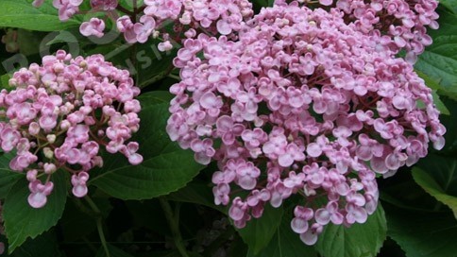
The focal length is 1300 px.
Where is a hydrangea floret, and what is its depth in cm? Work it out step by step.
Position in the image: (301, 117)
Edges: (175, 96), (443, 140)
Apparent span = √((443 − 175)² + (140 − 96)²) = 272 px
Real span ≈ 15.5 cm
Distance from the camera = focal length × real span ÷ apparent span = 1300 × 15.5 ÷ 272 = 74.1 cm
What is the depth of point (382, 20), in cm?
82.6
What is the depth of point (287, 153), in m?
0.72
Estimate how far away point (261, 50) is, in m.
0.75
